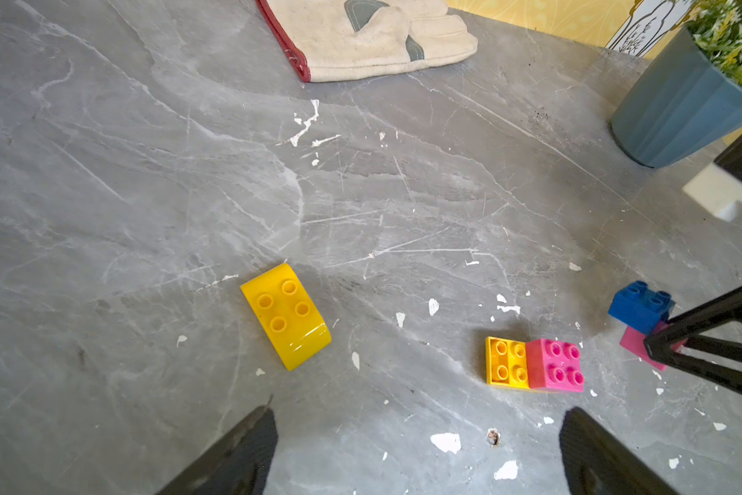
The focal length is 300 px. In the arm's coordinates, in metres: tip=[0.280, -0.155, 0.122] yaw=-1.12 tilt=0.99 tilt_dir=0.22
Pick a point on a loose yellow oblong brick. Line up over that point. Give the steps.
Loose yellow oblong brick: pixel (287, 315)
Going straight down, the gripper lands at: (358, 422)
Offset right in the picture ≈ -0.053 m
Offset up in the picture ≈ 0.057 m
Picture right, in the arm's axes = (cos(yaw), sin(yaw)) = (cos(-1.12), sin(-1.12)) = (0.436, -0.900)
Picture up, in the arm's axes = (-sin(yaw), cos(yaw)) = (0.900, 0.436)
Move = offset right × picture right + offset up × picture up = -0.053 × (0.436, -0.900) + 0.057 × (0.900, 0.436) = (0.028, 0.073) m
Target = tip + move = (0.280, -0.155) + (0.028, 0.073) = (0.308, -0.082) m
Distance to move = √(0.028² + 0.073²) = 0.078 m
Lined up already (within 0.02 m)? 0.078 ≥ 0.02, so no
